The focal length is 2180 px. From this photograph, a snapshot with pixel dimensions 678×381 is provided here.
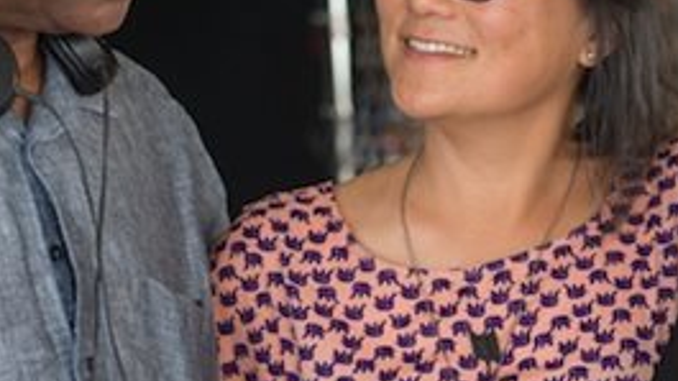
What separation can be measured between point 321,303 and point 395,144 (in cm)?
390

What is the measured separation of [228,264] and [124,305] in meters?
0.31

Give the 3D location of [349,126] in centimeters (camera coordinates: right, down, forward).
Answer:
(3, -20, 675)

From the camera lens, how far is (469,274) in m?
2.66

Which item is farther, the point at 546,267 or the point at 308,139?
the point at 308,139

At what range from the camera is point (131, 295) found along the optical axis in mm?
2402

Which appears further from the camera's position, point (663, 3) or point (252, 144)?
point (252, 144)

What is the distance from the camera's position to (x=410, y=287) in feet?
8.69

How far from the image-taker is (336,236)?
8.80 ft

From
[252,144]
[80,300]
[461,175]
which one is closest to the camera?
[80,300]

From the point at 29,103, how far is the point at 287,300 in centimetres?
45

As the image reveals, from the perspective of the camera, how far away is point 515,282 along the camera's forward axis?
2.66 meters

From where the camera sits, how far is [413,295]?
2.65 meters

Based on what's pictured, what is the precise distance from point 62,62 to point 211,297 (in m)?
0.38

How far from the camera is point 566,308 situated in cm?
265

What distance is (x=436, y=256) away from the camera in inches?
106

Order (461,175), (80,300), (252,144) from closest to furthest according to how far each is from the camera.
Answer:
(80,300) → (461,175) → (252,144)

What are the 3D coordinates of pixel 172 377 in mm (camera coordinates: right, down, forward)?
(-186, 208, 2454)

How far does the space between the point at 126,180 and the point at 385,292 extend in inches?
14.3

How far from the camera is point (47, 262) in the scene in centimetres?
229

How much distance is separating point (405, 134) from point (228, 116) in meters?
0.87

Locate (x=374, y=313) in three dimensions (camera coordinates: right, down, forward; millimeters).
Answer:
(43, 148, 2637)

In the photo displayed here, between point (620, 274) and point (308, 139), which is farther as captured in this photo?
point (308, 139)
